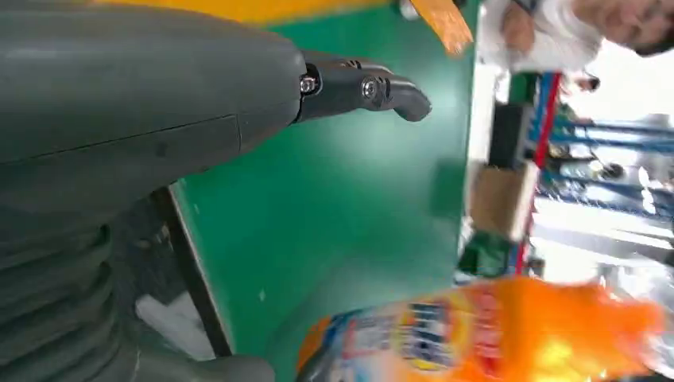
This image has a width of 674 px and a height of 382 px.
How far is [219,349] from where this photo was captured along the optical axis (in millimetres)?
353

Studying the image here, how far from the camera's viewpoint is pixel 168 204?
0.269 m

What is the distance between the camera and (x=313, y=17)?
0.356 meters
